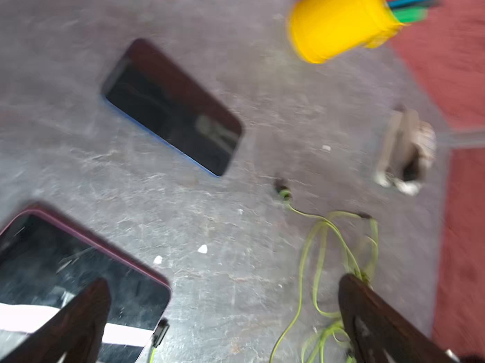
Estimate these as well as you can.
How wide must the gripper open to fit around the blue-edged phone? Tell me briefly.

Looks like 6.8 cm.

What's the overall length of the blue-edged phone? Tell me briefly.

I'd say 14.3 cm.

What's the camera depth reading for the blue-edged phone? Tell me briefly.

Its depth is about 22.3 cm.

